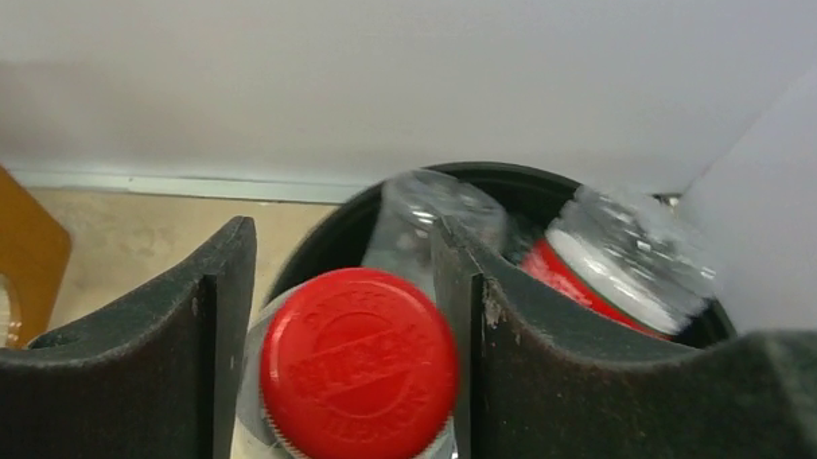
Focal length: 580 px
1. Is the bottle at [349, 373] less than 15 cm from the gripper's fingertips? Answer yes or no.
Yes
